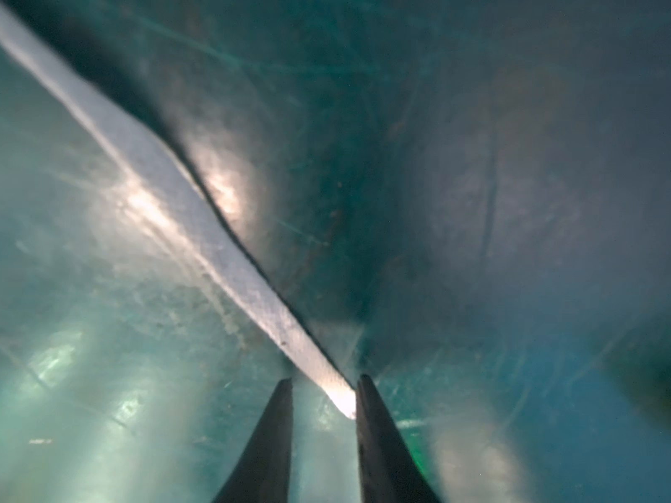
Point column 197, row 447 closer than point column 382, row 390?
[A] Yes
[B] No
[B]

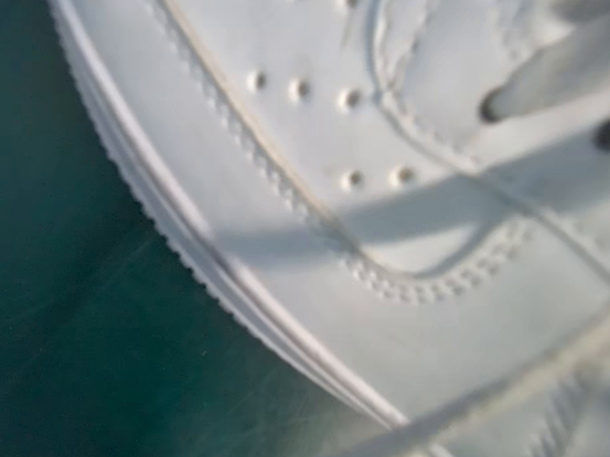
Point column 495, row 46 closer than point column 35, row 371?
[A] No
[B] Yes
[B]

